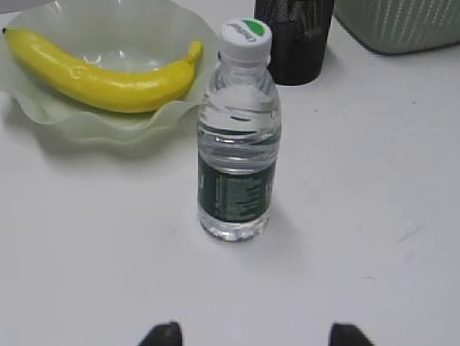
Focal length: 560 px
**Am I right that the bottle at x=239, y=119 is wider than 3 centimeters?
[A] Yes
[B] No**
A

